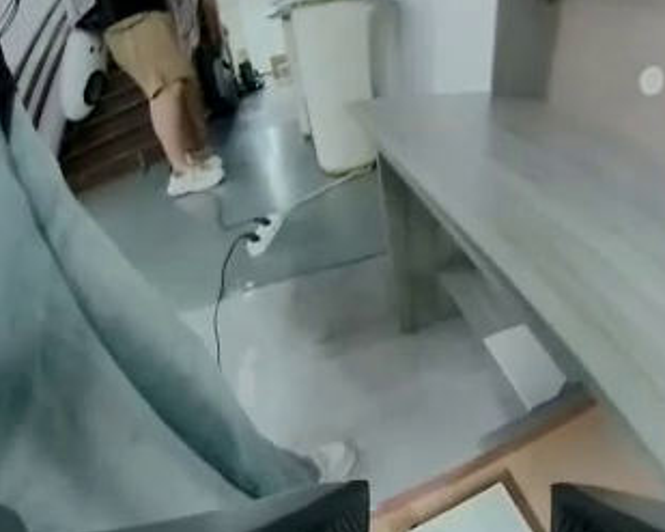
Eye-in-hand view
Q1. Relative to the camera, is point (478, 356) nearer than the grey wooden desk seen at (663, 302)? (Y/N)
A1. N

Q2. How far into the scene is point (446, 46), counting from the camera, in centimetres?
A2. 109 centimetres

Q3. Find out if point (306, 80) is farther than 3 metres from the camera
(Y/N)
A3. N

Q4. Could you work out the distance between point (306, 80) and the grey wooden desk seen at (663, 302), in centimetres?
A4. 153 centimetres

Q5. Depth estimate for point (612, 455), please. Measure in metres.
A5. 0.18 metres

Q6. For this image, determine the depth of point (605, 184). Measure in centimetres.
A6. 29 centimetres

